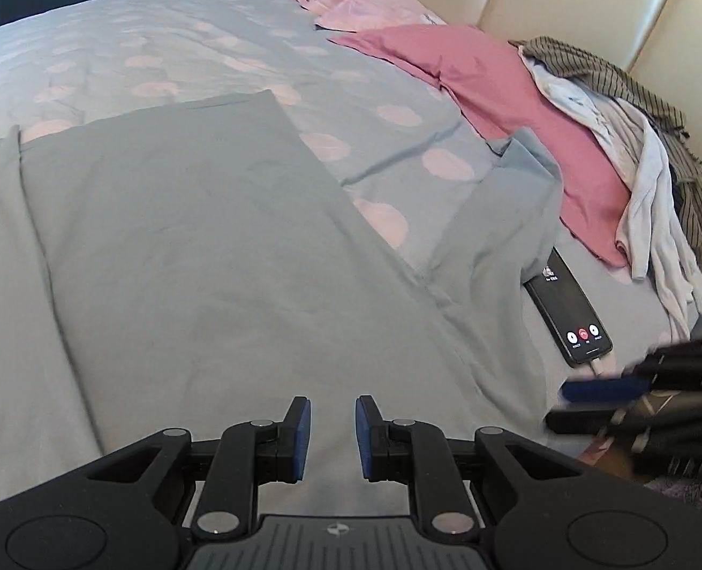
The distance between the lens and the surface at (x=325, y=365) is 272 mm.
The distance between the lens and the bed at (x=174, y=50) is 615 mm.
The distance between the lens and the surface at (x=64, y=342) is 229 mm.
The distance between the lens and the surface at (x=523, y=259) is 365 mm.
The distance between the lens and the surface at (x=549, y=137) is 551 mm.
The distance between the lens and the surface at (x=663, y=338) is 396 mm.
